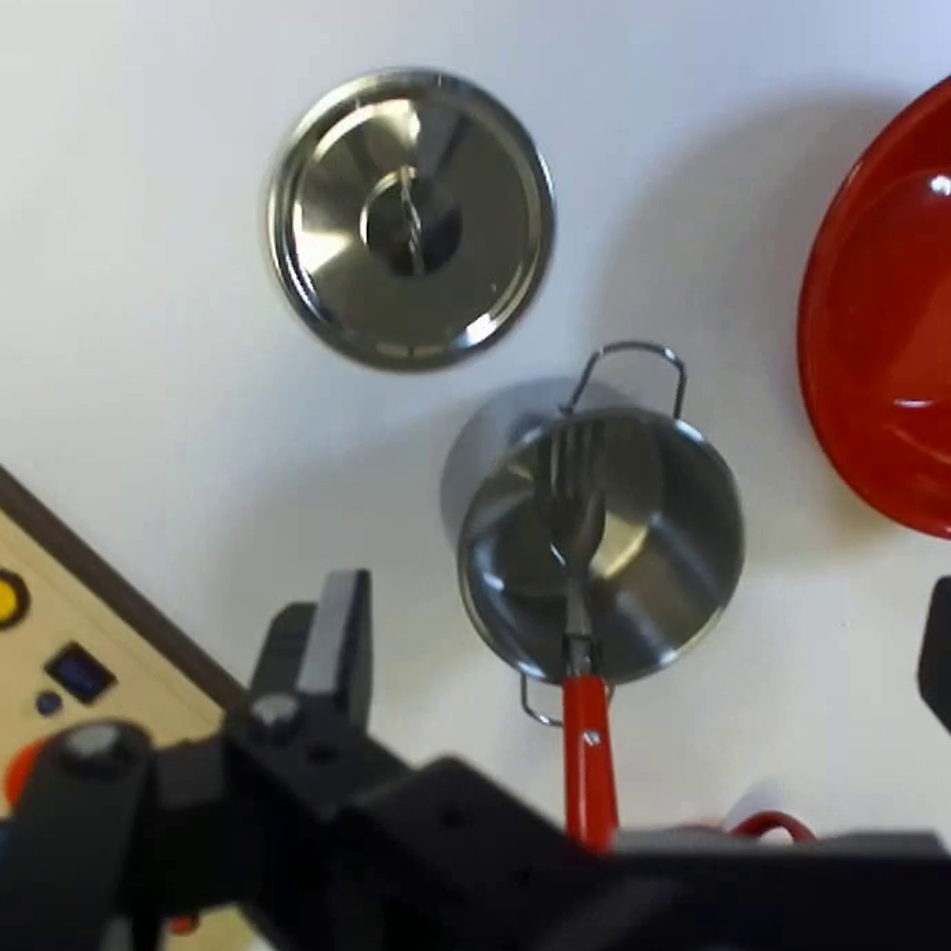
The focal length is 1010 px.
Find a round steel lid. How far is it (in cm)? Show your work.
Location: (412, 181)
Endpoints: (410, 70), (410, 368)
Apparent size = 368 - 70 = 298 px
Real size: about 9.9 cm
Depth = focal length * real size / apparent size = 1010 * 9.9 / 298 = 33.6 cm
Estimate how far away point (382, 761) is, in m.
0.11
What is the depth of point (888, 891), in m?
0.09
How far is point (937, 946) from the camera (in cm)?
8.6
